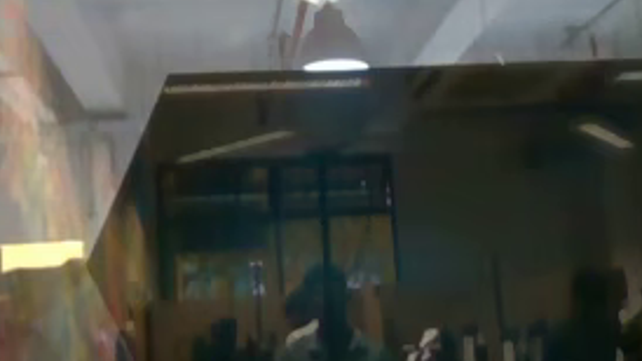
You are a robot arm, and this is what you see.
> what is distance of the spot at pixel (176, 254) to the camera
Measure in centimeters.
82.5 cm
> Distance from camera to the spot at pixel (162, 87): does it exceed 50 cm? True or false?
True
> So how far away from us is the spot at pixel (472, 151) in this picture, in centimeters?
89.5 cm
> Range to the spot at pixel (235, 186), in centimeters?
84.9 cm
> please estimate depth for the spot at pixel (626, 59)
Measure in centimeters.
95.7 cm
